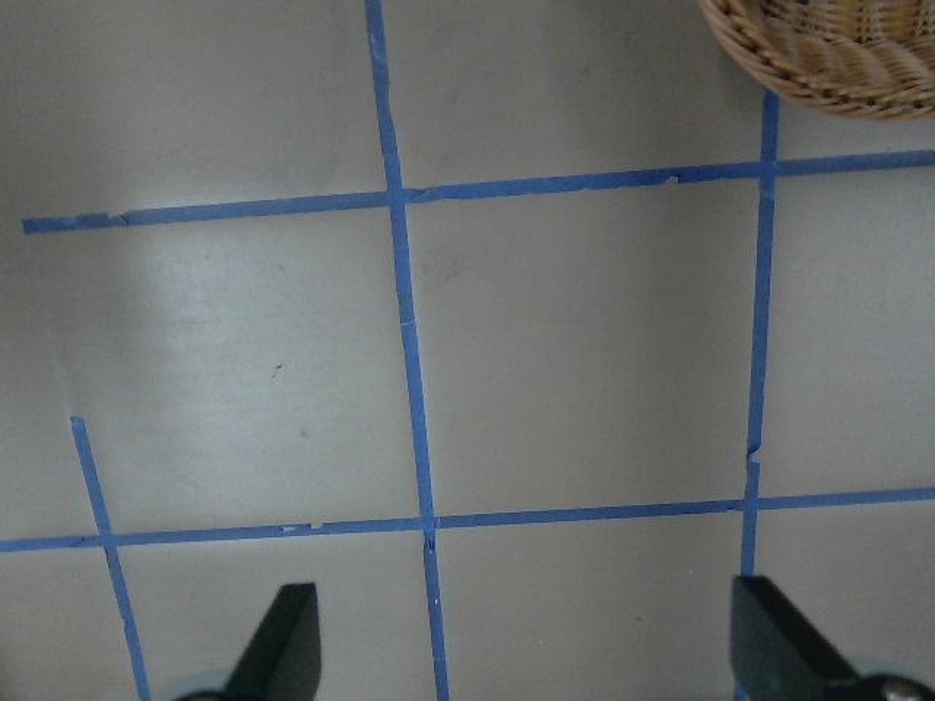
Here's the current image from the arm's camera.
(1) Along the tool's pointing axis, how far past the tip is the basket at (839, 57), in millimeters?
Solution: approximately 239 millimeters
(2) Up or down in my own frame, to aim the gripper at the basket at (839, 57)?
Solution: up
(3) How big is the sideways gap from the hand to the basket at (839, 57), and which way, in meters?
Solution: right 0.192 meters
